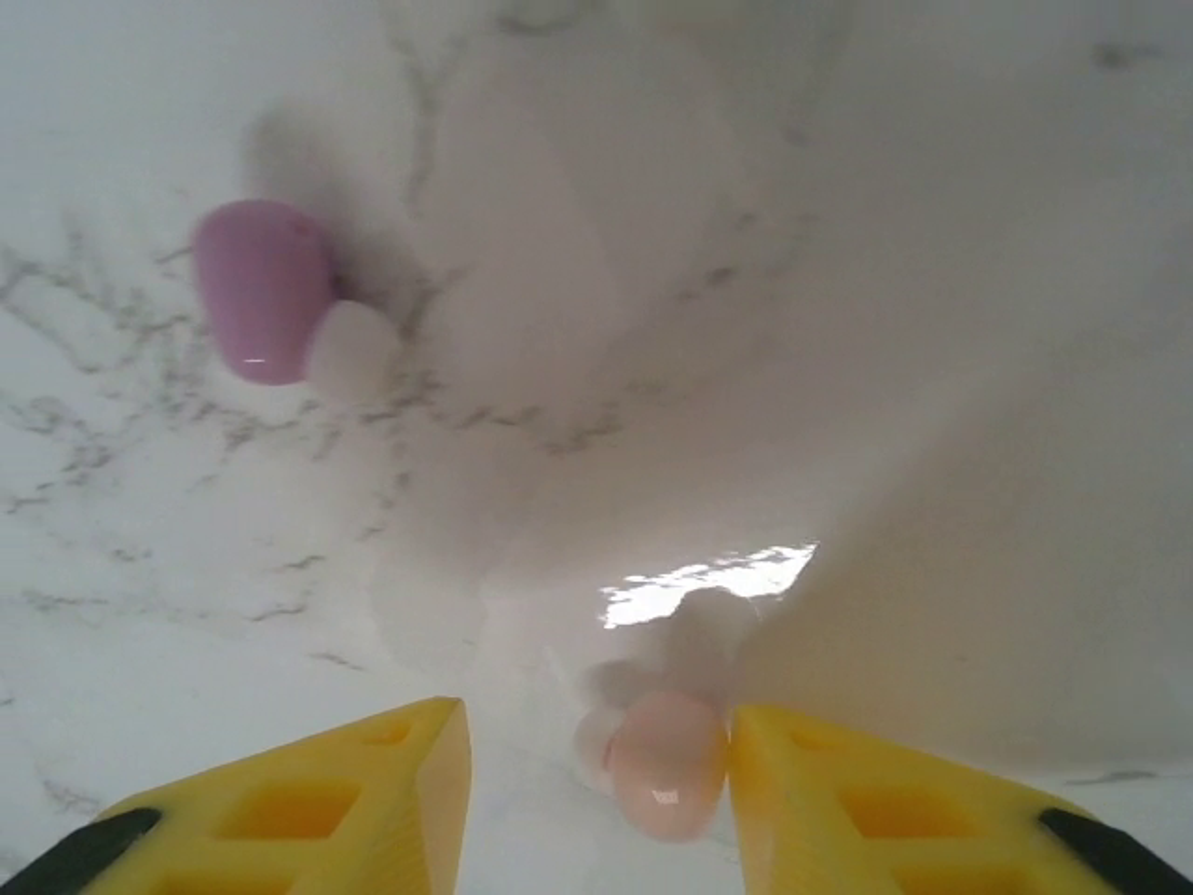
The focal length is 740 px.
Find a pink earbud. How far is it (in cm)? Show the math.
Position in the image: (666, 761)
Endpoints: (638, 701), (686, 840)
Apparent span = √((686 − 638)² + (840 − 701)²) = 147 px
Physical span ≈ 1.8 cm
Distance = focal length × physical span ÷ apparent span = 740 × 1.8 ÷ 147 = 9.1 cm
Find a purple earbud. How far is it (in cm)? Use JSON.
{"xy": [263, 288], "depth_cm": 8.1}
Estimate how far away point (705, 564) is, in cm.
9.0
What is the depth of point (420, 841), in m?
0.073
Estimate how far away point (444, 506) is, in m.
0.102
